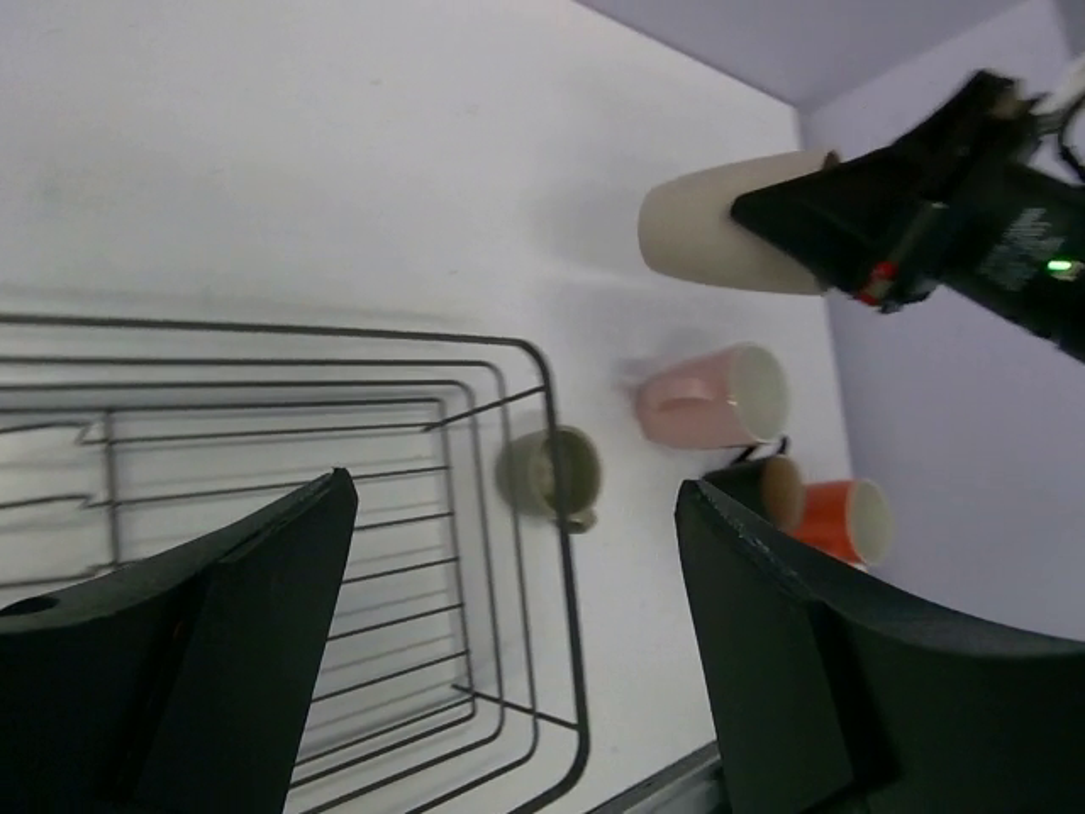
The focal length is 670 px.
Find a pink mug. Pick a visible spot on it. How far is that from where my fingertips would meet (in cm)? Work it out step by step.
Where the fingertips would meet: pixel (513, 490), depth ≈ 14.9 cm
Pink mug: pixel (721, 399), depth ≈ 50.3 cm
Ahead = object depth − fingertip depth = 50.3 − 14.9 = 35.4 cm
Right of the fingertips ≈ 14.3 cm
Down from the fingertips ≈ -2.7 cm
Total distance = √(ahead² + right² + down²) = √(35.4² + 14.3² + (-2.7)²) = 38.3 cm
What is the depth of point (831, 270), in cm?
31.3
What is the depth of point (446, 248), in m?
0.491
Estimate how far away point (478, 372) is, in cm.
49.4
